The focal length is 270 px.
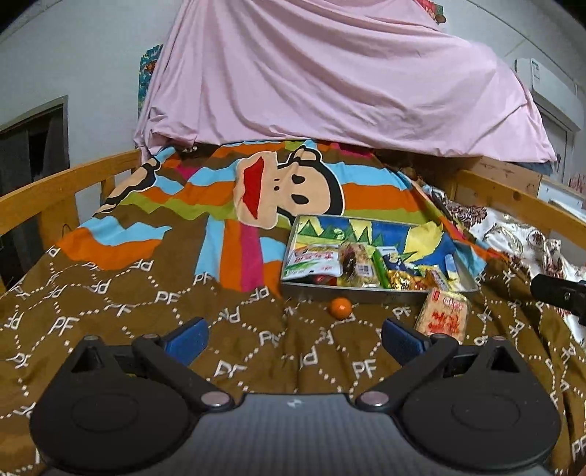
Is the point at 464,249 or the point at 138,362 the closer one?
the point at 138,362

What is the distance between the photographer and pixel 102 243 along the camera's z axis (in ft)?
1.30

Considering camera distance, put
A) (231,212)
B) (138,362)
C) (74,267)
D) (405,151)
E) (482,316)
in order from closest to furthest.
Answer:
(138,362)
(74,267)
(482,316)
(231,212)
(405,151)

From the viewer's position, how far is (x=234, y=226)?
1.821 feet

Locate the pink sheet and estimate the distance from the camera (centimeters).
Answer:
[330, 73], 75.7 centimeters

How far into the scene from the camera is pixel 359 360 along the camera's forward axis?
313 mm

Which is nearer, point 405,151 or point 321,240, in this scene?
point 321,240

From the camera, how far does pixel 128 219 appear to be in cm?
46.2

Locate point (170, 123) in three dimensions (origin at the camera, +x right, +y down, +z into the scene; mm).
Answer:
(-408, -427, 748)

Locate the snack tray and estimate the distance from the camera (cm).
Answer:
[366, 289], 41.3 cm

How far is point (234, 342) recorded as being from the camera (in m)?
0.30

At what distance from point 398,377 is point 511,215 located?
79.0 cm

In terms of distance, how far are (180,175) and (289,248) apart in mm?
484

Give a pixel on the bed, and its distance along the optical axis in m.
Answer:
(110,293), 0.290 m

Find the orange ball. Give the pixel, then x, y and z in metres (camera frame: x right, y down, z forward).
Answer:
[341, 307], at (0.067, 0.077, 0.390)

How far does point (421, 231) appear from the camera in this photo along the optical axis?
1.982ft

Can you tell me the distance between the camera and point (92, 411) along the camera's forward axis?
4.3cm

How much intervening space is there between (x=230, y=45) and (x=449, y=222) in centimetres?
97.1

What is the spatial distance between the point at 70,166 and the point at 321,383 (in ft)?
5.08

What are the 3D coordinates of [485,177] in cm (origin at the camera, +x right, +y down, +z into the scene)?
(62.7, -25.5, 70.9)

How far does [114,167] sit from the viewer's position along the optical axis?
0.60m
